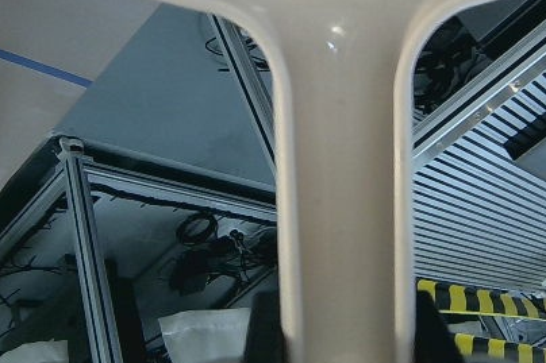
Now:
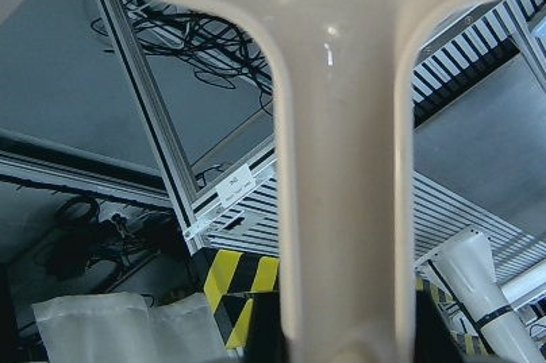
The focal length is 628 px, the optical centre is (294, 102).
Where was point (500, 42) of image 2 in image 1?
out of view
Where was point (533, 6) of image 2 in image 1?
out of view
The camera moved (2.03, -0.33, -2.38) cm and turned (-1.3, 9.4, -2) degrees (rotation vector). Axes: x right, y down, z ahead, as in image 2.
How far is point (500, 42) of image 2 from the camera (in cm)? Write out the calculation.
Same point in image 1: out of view, so can't triangulate
Estimated depth ≈ 93.9 cm
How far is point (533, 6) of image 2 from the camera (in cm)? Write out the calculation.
Same point in image 1: out of view, so can't triangulate
Estimated depth ≈ 91.7 cm
